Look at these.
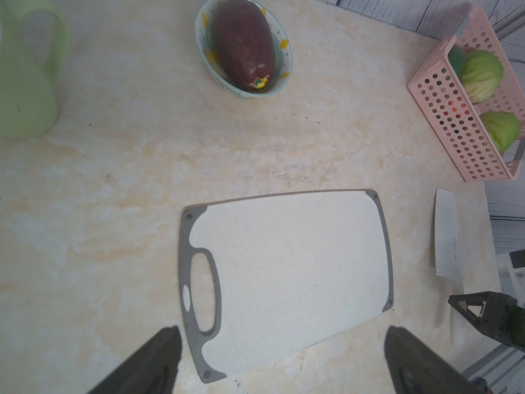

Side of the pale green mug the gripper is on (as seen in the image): right
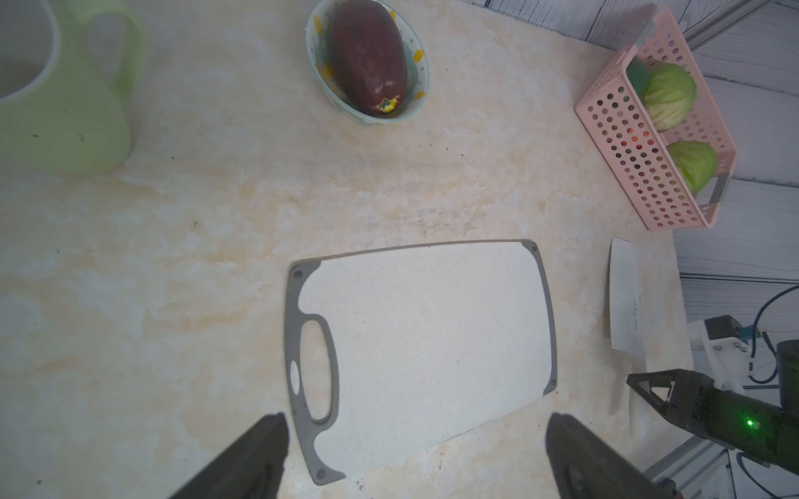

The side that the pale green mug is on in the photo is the left.
